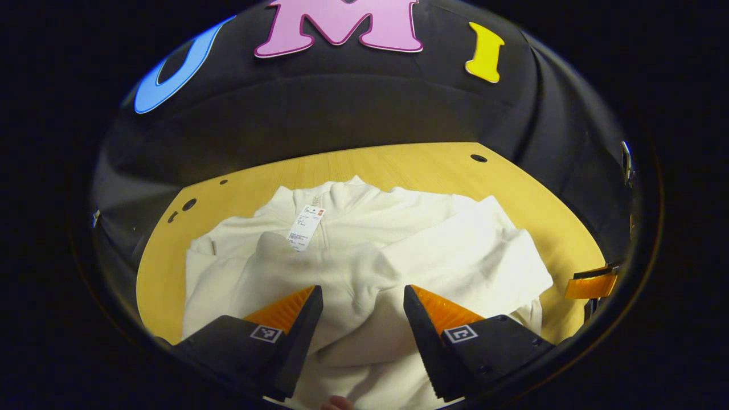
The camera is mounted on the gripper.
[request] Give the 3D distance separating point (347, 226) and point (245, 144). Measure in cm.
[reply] ~36.7 centimetres.
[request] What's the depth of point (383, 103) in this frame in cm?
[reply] ~36.9 centimetres.
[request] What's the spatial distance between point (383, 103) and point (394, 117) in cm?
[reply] ~5.8 centimetres.
